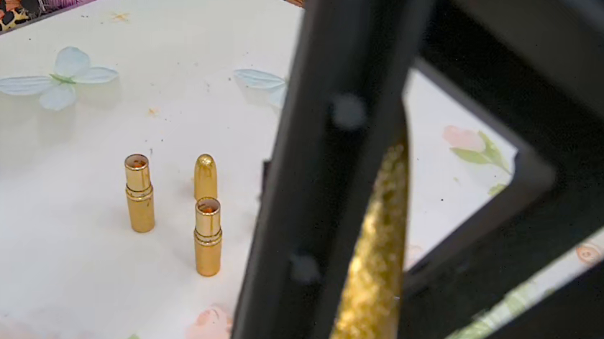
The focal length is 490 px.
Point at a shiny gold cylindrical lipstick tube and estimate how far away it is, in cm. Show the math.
Location: (136, 164)
Opposite edges: (137, 153), (141, 232)
Apparent size = √((141 − 137)² + (232 − 153)²) = 79 px
True size ≈ 5.9 cm
Depth = focal length × true size / apparent size = 490 × 5.9 / 79 = 36.6 cm
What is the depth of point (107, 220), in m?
0.384
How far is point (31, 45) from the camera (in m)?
0.542
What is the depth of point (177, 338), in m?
0.321
